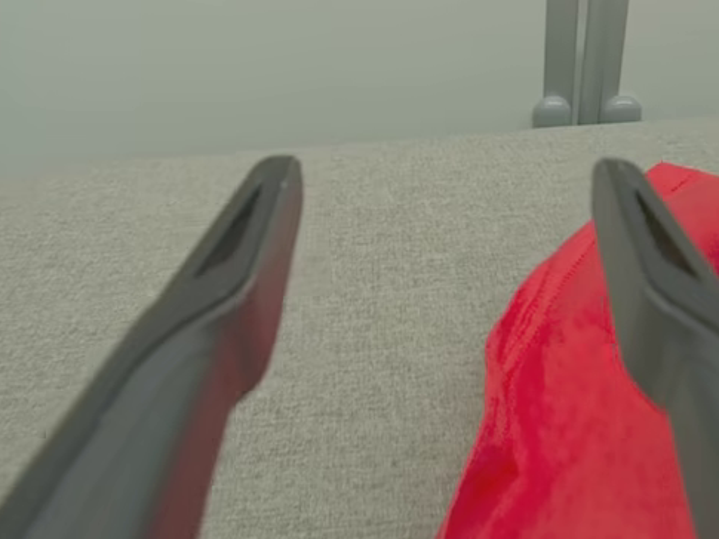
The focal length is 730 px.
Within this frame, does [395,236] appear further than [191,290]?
Yes

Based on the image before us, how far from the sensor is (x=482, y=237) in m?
0.320

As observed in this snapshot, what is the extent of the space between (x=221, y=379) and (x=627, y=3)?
2.188ft

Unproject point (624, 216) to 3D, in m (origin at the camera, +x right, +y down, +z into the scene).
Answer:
(0.035, -0.007, 0.094)

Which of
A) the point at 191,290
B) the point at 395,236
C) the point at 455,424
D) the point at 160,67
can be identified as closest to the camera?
the point at 191,290

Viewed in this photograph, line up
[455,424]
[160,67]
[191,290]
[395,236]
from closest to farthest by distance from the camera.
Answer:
[191,290]
[455,424]
[395,236]
[160,67]

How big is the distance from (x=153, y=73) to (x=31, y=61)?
4.43 inches

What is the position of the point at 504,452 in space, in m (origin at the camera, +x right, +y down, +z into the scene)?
(0.042, 0.051, 0.215)

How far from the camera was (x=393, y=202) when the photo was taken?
0.353m

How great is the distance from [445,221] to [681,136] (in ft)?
0.521

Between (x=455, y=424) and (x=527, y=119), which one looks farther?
(x=527, y=119)

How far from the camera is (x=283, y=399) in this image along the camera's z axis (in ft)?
0.858

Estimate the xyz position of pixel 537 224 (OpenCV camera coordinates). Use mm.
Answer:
(81, -20, 324)

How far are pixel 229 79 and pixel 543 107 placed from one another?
0.314 metres

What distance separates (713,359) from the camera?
0.075m

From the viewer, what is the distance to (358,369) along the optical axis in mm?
268

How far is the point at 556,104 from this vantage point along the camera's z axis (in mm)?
705

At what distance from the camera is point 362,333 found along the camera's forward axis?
0.920ft

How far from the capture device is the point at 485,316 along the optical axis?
0.919 ft

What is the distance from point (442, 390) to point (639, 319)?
0.174 m

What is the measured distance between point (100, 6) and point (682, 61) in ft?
1.831

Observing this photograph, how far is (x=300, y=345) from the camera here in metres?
0.280

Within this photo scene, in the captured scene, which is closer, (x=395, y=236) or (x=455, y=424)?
(x=455, y=424)
